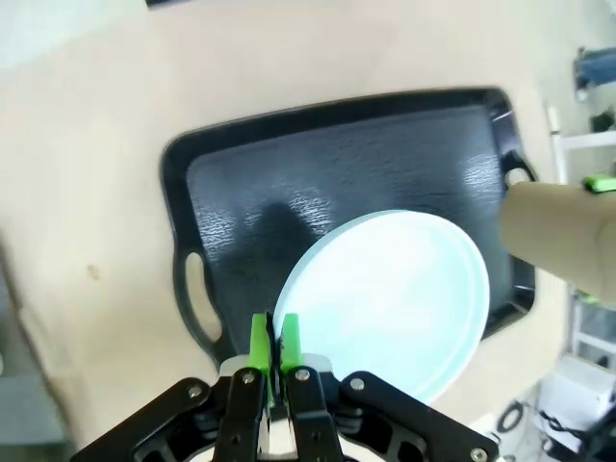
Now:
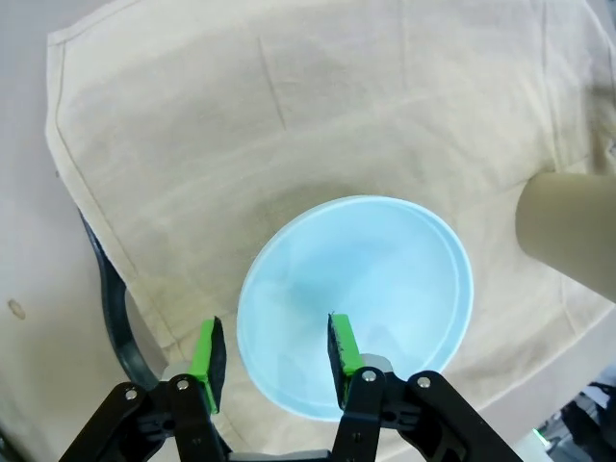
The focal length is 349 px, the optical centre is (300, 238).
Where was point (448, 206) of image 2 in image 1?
hidden
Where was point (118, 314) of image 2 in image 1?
[181, 272]
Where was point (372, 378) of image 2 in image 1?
on the gripper
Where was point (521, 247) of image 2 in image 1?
hidden
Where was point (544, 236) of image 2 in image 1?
hidden
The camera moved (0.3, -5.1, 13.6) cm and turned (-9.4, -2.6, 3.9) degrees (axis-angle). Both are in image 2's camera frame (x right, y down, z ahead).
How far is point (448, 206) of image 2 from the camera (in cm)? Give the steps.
Match in image 1: hidden, so can't triangulate
Estimated depth ≈ 20.3 cm
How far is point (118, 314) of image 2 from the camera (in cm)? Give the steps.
Match in image 1: (181, 272)
Lens distortion: too large to triangulate
Estimated depth ≈ 15.9 cm
